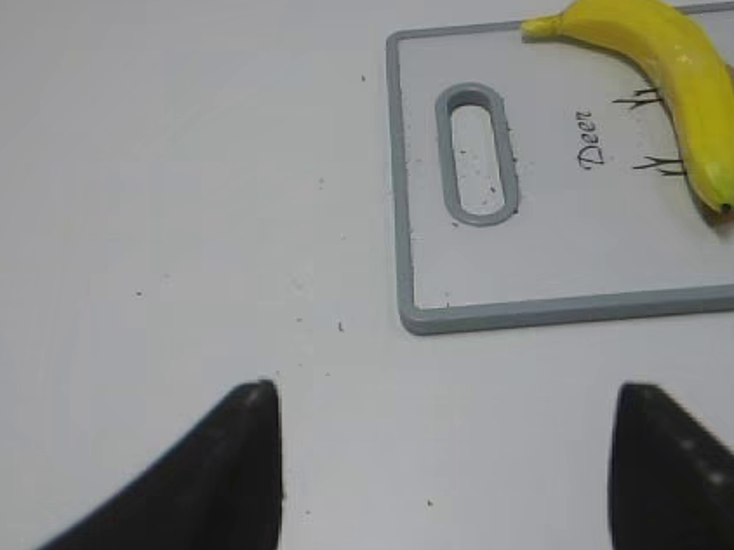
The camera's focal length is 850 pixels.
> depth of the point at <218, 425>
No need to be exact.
The camera's distance to the point at <218, 425> comes out to 10 cm.
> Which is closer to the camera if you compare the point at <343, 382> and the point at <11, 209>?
In the comparison between the point at <343, 382> and the point at <11, 209>, the closer to the camera is the point at <343, 382>.
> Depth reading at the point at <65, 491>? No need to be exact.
From the viewpoint of this photo, the point at <65, 491> is 39 cm away.
